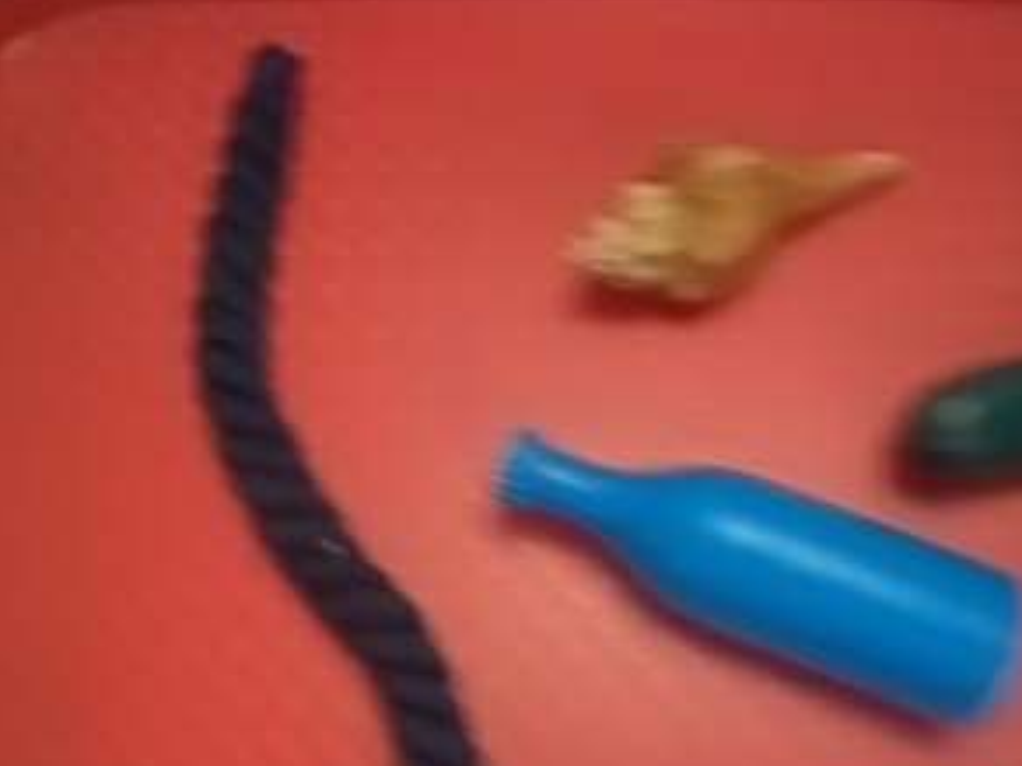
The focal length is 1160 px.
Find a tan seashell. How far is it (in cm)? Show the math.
Position in the image: (684, 236)
Edge pixels: (694, 146), (764, 250)
Size in pixels = √((764 - 694)² + (250 - 146)²) = 125 px
Real size ≈ 2.7 cm
Distance = focal length × real size / size in pixels = 1160 × 2.7 / 125 = 25.1 cm
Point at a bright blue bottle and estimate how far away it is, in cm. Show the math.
Position in the image: (918, 624)
Edge pixels: (505, 465), (1014, 663)
Size in pixels = √((1014 - 505)² + (663 - 465)²) = 546 px
Real size ≈ 11.0 cm
Distance = focal length × real size / size in pixels = 1160 × 11.0 / 546 = 23.4 cm
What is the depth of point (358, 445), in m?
0.262
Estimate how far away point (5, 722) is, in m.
0.251
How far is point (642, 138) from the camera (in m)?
0.279
